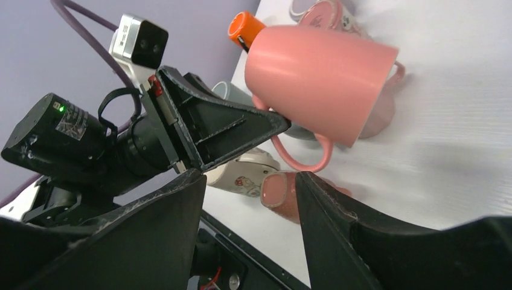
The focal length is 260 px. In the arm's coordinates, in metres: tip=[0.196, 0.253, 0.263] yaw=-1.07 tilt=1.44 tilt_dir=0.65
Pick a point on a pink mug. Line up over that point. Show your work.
Pink mug: pixel (319, 84)
Where the gripper would land: (418, 231)
Offset right in the image: about 0.030 m, after correcting for the viewing angle (in raw pixels, the point is left of the landing spot)
Offset up in the image: about 0.069 m
Image right, in the arm's axes = (cos(yaw), sin(yaw)) = (cos(-1.07), sin(-1.07)) = (0.480, -0.877)
Image up, in the arm's axes = (-sin(yaw), cos(yaw)) = (0.877, 0.480)
Move = offset right * image right + offset up * image up = 0.030 * (0.480, -0.877) + 0.069 * (0.877, 0.480) = (0.075, 0.007) m
Target = tip + move = (0.196, 0.253) + (0.075, 0.007) = (0.271, 0.260) m
Length of the move = sqrt(0.075^2 + 0.007^2) = 0.075 m
Already lined up (within 0.02 m)? 0.075 >= 0.02, so no
